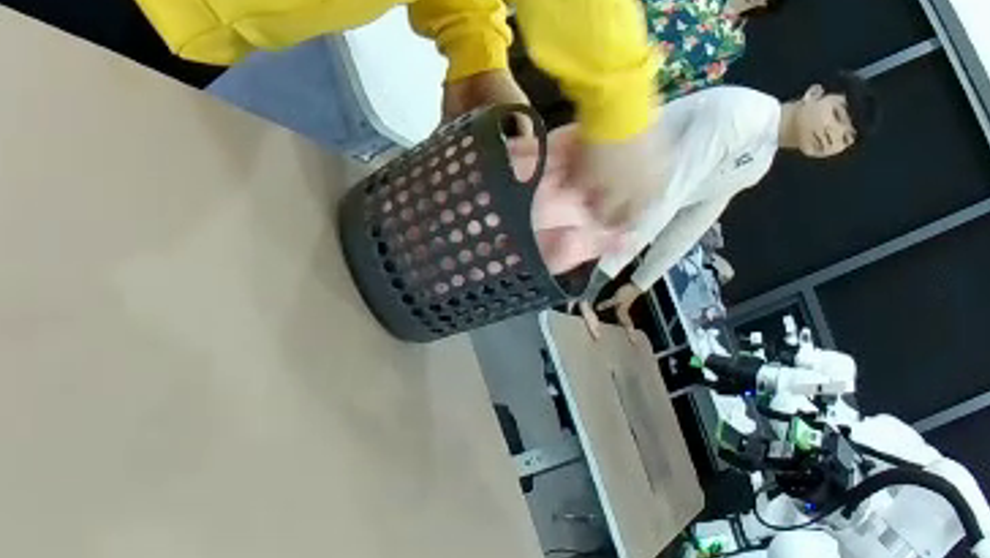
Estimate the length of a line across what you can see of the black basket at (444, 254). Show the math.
True size ≈ 19.8 cm
Edge pixels: (428, 139), (486, 324)
Apparent size = sqrt((486 - 428)^2 + (324 - 139)^2) = 194 px
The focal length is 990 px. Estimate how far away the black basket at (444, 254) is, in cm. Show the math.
Depth = focal length * true size / apparent size = 990 * 19.8 / 194 = 101.0 cm
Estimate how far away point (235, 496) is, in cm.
70.1
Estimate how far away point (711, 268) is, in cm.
458.1
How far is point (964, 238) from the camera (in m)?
4.14
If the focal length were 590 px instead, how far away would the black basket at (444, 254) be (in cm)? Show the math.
Depth = focal length * true size / apparent size = 590 * 19.8 / 194 = 60.2 cm
